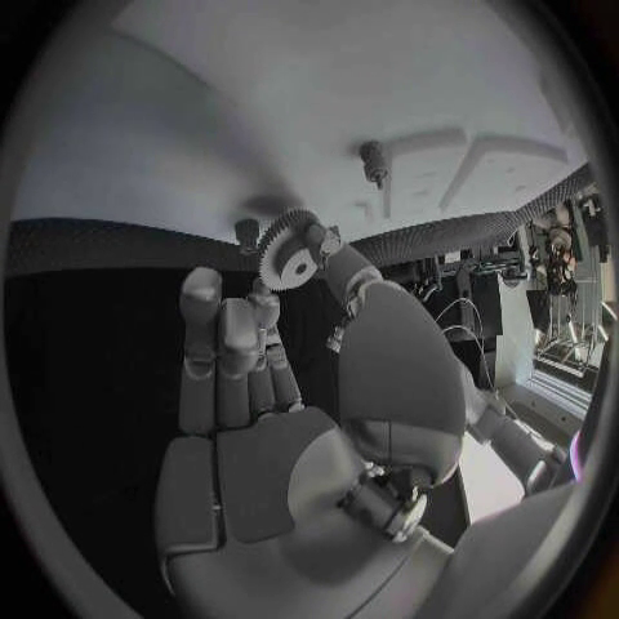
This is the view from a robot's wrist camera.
**Question:** Which one is more in the foreground, point (334, 119) or point (234, 201)?
**Answer:** Looks like point (334, 119).

**Question:** Which one is more in the foreground, point (254, 227) or point (402, 236)?
**Answer:** Looks like point (254, 227).

**Question:** Which one is more in the foreground, point (196, 249) or point (359, 195)?
**Answer:** Looks like point (359, 195).

**Question:** Can you measure point (196, 249) to point (334, 119)?
**Answer:** Approximately 17.0 centimeters.

**Question:** Report the depth value at point (320, 143).
**Answer:** 7.5 centimeters or so.

